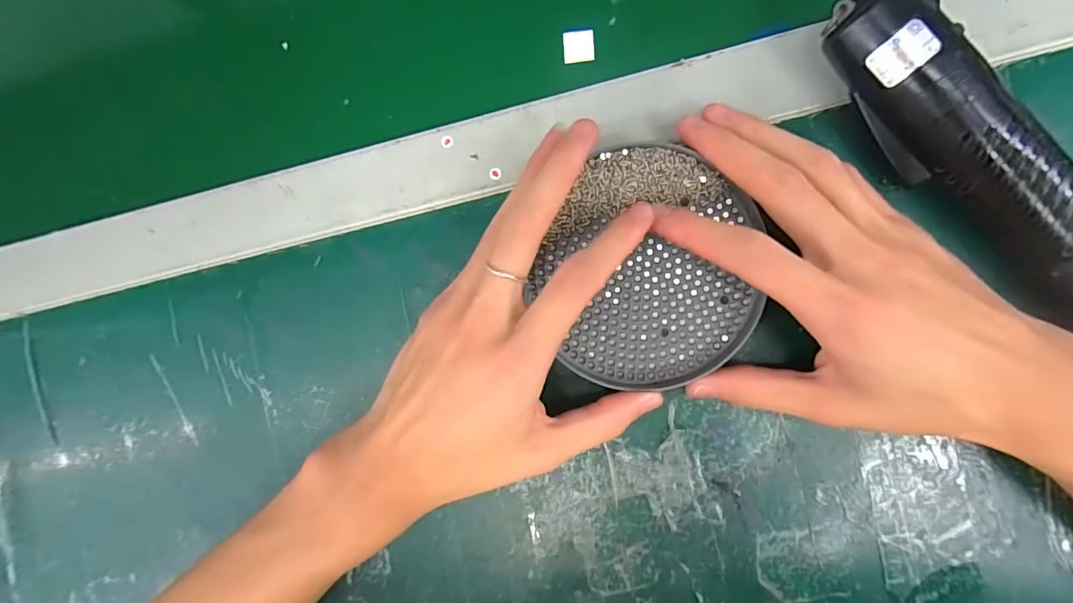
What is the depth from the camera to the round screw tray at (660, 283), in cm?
22.9
